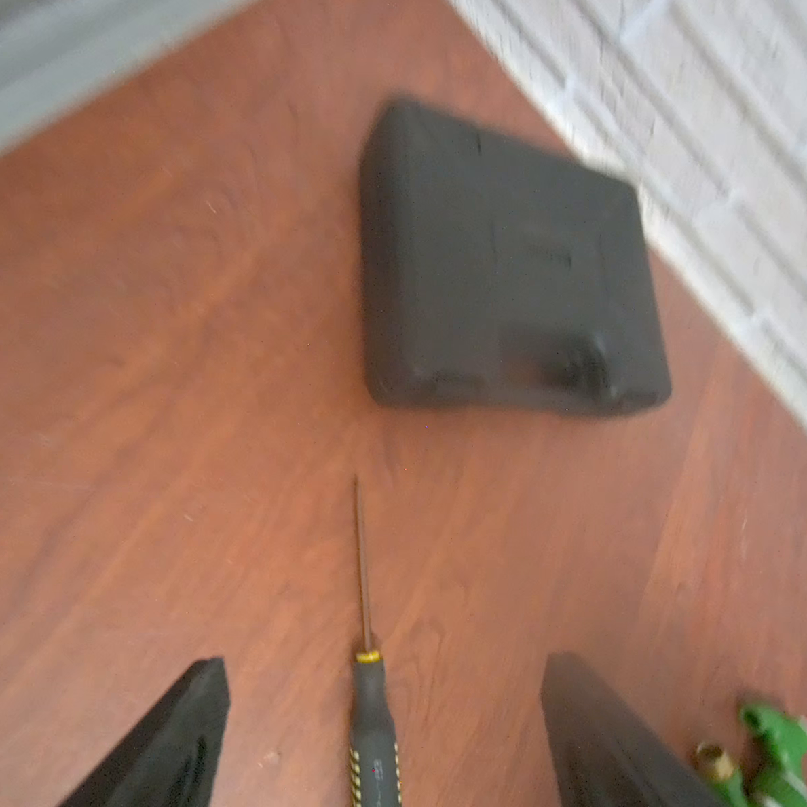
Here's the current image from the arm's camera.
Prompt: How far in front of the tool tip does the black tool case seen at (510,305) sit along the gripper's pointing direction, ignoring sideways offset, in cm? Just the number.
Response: 22.8

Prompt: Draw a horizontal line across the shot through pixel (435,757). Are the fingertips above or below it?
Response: above

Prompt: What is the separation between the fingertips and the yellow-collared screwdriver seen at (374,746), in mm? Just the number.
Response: 205

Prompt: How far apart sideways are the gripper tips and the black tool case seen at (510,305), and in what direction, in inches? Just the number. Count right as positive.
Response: +3.0

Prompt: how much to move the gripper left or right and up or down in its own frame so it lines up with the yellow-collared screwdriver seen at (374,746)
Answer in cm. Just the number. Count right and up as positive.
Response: (-0.9, -18.6)

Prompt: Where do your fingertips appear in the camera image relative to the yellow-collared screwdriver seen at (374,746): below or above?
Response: above

